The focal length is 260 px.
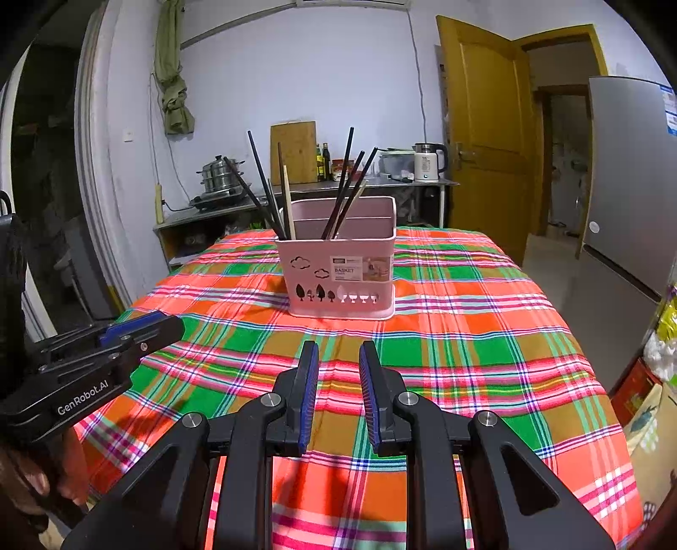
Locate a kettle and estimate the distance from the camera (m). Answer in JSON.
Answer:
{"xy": [427, 163], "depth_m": 1.324}

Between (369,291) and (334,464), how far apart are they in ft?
0.682

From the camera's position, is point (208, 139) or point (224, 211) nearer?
point (224, 211)

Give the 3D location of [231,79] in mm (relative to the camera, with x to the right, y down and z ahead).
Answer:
(-742, -1443, 1309)

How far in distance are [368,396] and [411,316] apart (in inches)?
10.19

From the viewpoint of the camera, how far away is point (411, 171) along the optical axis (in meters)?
1.526

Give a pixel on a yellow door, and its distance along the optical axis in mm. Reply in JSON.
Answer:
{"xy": [487, 140], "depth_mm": 1350}

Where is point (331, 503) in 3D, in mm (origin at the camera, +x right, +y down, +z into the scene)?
(-3, 160, 140)

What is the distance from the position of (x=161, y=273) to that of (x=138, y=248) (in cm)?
26.2

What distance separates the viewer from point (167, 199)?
1387mm

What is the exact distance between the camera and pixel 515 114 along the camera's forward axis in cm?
124.9

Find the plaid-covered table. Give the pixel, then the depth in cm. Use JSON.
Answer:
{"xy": [466, 339], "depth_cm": 27.7}

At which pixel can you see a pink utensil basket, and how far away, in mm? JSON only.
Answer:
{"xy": [339, 275], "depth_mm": 319}

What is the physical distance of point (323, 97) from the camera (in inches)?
57.76

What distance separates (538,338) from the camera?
24.6cm

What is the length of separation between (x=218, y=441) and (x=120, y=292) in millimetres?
1575

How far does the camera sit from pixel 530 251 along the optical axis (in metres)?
2.170

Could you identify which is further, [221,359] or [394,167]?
[394,167]

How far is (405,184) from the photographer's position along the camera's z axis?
1.358m

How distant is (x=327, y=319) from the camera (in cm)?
34.5

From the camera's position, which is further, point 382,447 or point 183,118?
point 183,118
